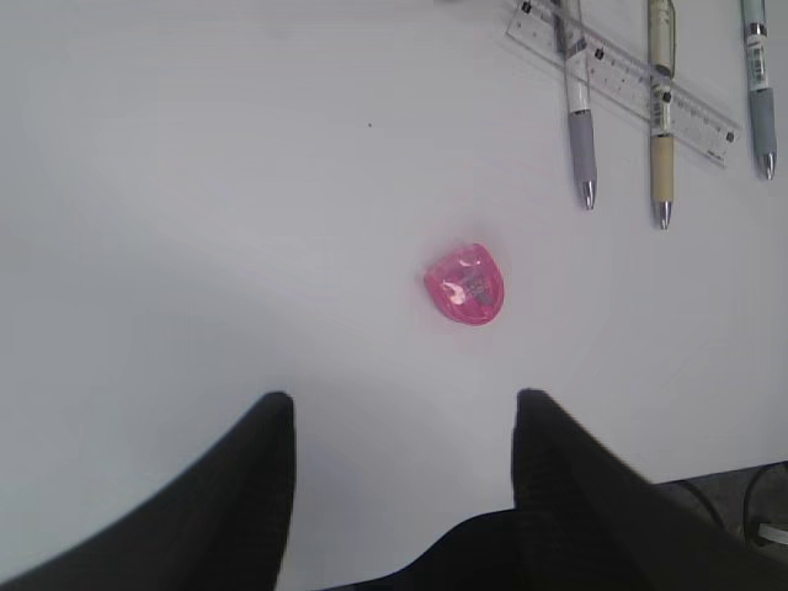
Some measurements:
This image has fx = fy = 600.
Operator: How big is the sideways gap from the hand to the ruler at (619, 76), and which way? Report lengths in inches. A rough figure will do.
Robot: Right: 5 inches
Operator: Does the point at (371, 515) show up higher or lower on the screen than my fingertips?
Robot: Lower
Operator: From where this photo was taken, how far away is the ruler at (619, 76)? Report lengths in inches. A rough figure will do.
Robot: 14 inches
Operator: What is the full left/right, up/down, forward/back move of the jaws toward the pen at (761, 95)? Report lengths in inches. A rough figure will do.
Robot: Right: 9 inches / up: 2 inches / forward: 11 inches
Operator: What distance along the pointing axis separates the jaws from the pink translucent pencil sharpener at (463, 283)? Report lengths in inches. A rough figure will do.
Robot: 8 inches
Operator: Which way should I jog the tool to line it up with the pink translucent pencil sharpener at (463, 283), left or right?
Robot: Right
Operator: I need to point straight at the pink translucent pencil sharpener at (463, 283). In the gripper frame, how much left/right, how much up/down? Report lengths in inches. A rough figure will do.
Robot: Right: 1 inch / down: 2 inches
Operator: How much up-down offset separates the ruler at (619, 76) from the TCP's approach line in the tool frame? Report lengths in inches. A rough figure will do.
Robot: Up: 2 inches
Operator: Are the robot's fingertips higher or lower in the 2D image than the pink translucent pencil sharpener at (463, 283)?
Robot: Lower
